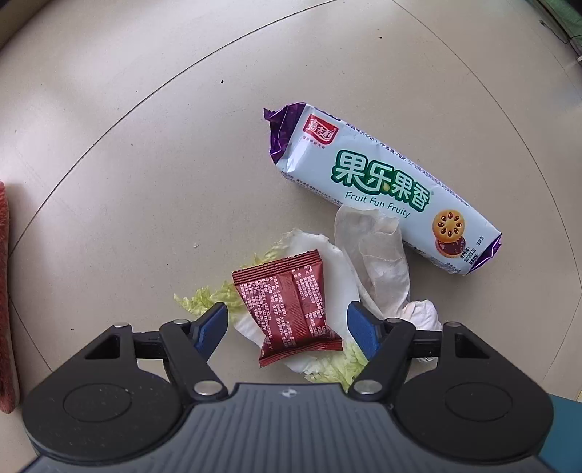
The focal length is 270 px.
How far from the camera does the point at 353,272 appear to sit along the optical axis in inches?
7.06

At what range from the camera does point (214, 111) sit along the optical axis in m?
0.20

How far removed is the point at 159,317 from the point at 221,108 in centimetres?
17.6

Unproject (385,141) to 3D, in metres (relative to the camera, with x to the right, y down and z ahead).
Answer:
(0.085, -0.088, 0.218)

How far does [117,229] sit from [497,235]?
0.30 meters

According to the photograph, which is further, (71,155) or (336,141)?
(71,155)

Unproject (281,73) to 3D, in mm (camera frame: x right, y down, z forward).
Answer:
(-7, -151, 213)

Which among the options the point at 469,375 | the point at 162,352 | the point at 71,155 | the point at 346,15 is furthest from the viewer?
the point at 346,15

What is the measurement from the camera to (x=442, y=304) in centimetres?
21.4

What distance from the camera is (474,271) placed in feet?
0.72

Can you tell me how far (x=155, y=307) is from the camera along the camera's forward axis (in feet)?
0.62

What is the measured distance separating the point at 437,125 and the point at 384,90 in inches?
2.54

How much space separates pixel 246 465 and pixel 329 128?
16.0 centimetres

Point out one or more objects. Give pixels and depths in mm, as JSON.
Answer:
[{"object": "leaf", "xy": [341, 280], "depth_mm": 175}, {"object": "floor", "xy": [127, 146], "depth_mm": 195}, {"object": "small sachet", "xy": [291, 304], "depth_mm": 153}, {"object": "long biscuit packet", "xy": [386, 191], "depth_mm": 160}]

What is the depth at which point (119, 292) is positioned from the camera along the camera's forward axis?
187mm

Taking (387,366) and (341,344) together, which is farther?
(341,344)

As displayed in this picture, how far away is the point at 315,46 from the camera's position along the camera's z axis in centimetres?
21.9

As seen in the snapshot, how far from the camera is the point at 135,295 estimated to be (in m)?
0.19
